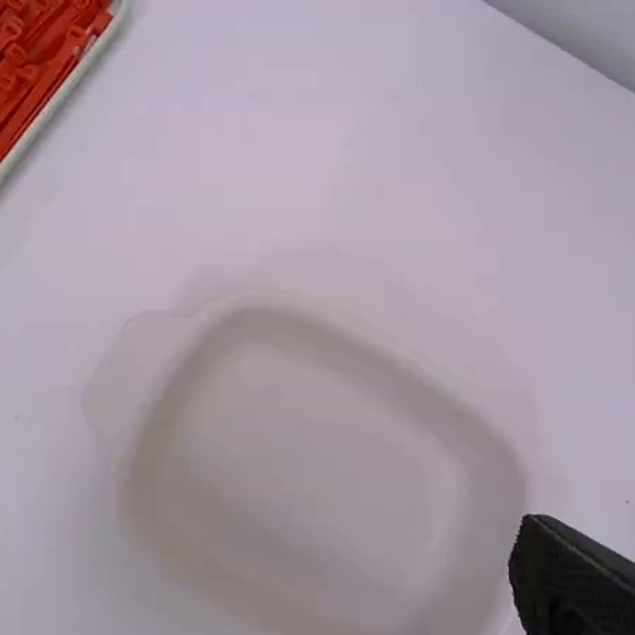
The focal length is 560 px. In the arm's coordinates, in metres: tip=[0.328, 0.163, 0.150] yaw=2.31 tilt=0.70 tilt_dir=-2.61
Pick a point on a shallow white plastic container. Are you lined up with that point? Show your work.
Shallow white plastic container: at (321, 476)
Going straight down, the gripper lands at: (191, 501)
Gap right in the picture: about 0.067 m
Gap up in the picture: about 0.011 m
Picture right, in the arm's axes = (cos(yaw), sin(yaw)) = (cos(2.31), sin(2.31)) = (-0.674, 0.739)
Picture up, in the arm's axes = (-sin(yaw), cos(yaw)) = (-0.739, -0.674)
Move = gap right * picture right + gap up * picture up = 0.067 * (-0.674, 0.739) + 0.011 * (-0.739, -0.674) = (-0.053, 0.042) m
Target = tip + move = (0.328, 0.163) + (-0.053, 0.042) = (0.275, 0.205) m
Distance to move = sqrt((-0.053)^2 + 0.042^2) = 0.068 m
Lined up (within 0.02 m)? 0.068 >= 0.02, so no
